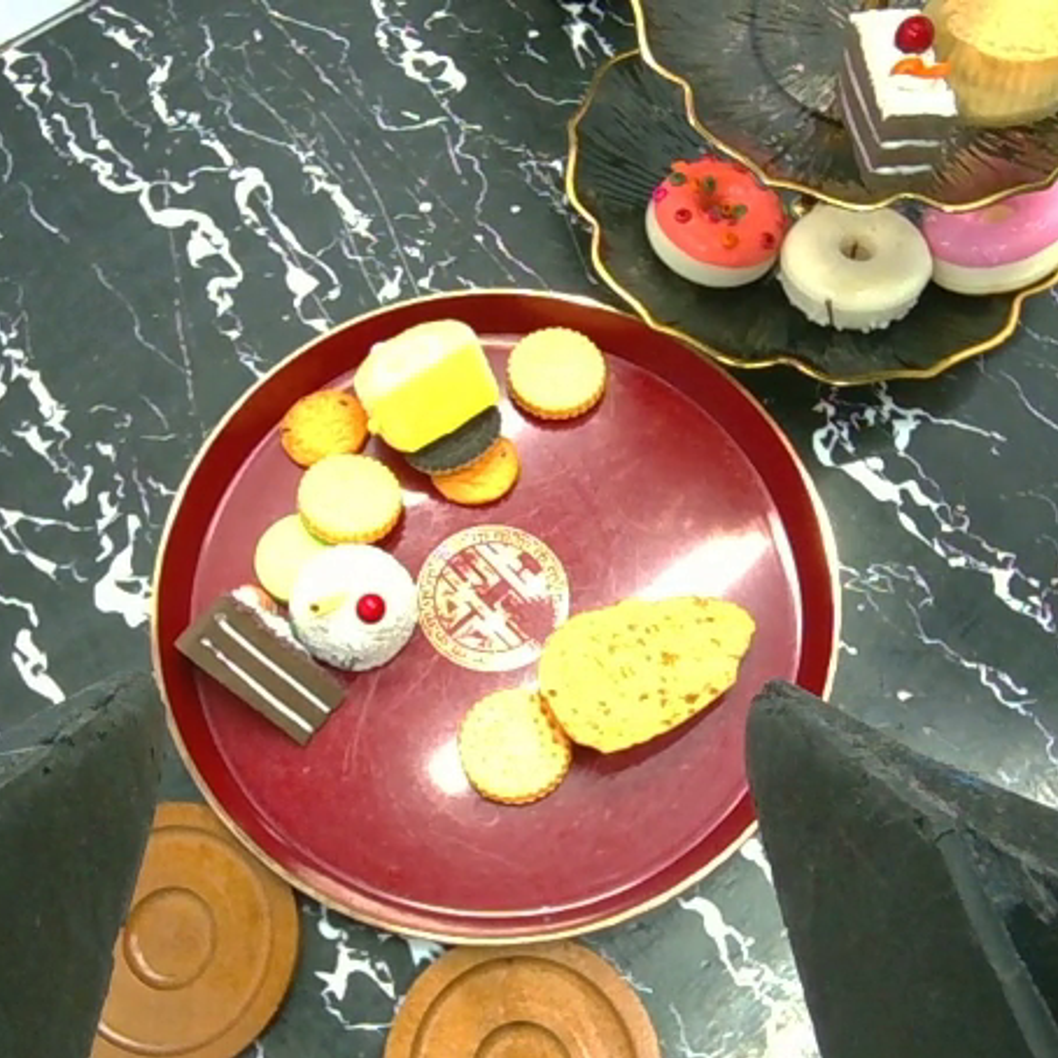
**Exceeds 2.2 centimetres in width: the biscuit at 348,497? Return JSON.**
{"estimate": true}

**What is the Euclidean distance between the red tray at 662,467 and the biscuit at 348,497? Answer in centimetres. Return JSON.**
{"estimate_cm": 14.9}

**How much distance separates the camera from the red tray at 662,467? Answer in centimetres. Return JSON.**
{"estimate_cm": 48.1}

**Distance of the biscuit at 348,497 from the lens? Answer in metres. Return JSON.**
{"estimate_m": 0.466}

